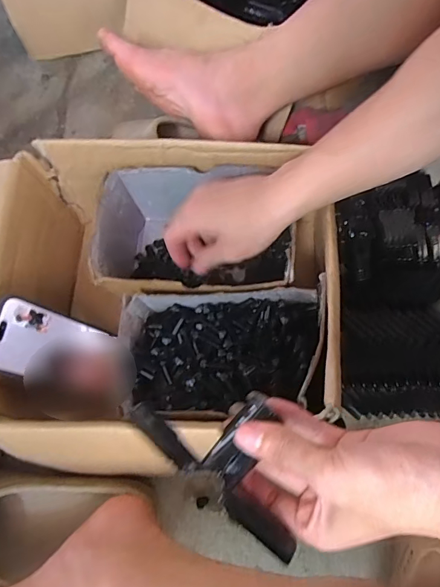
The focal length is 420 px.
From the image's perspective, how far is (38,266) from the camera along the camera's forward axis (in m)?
0.500

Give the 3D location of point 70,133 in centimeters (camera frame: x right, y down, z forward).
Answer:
(-20.6, -22.7, 68.9)

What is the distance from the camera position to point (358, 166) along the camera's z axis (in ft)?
1.189

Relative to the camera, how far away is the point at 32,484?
430 mm

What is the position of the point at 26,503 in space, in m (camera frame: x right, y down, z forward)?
(-0.186, 0.213, 0.447)

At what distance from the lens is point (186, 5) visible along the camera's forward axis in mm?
579

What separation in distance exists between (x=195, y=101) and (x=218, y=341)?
1.013 ft

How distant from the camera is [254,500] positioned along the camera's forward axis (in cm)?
26.5

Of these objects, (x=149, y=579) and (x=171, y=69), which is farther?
(x=171, y=69)

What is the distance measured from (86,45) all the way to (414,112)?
0.595 m

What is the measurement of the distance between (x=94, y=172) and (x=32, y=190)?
0.070 metres

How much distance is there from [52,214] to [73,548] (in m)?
0.350

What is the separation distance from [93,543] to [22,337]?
19.3cm

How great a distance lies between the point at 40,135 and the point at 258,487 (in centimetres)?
62.3

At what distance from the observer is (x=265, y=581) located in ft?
1.048

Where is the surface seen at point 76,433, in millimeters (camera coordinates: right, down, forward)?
(-116, 121, 375)

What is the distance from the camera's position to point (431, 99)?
323 millimetres

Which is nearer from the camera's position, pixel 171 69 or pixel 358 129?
pixel 358 129

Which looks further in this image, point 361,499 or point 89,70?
point 89,70

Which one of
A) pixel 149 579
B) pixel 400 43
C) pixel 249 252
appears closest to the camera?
pixel 149 579

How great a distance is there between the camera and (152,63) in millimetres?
566

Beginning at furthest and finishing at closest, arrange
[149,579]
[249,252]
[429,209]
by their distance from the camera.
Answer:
1. [429,209]
2. [249,252]
3. [149,579]

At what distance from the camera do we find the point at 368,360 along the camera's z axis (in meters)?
0.455
